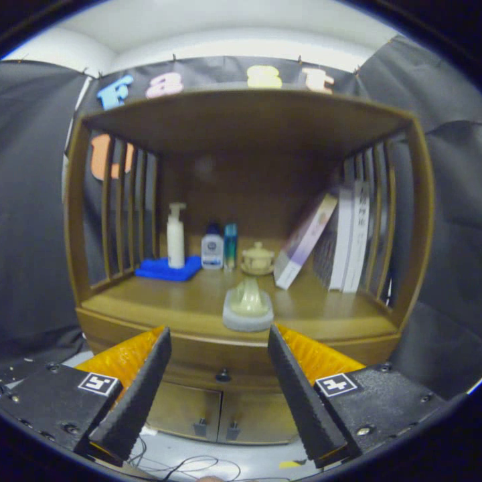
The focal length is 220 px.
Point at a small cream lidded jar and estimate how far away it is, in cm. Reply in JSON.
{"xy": [258, 259], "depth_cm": 52.0}
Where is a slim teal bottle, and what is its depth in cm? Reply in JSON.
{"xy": [230, 246], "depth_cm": 57.7}
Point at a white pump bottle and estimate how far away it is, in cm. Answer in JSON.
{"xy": [175, 235], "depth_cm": 54.6}
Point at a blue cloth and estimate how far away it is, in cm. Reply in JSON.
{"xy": [168, 270], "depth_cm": 49.3}
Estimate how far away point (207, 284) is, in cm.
46.8
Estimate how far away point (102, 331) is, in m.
0.293
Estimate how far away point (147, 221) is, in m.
0.594
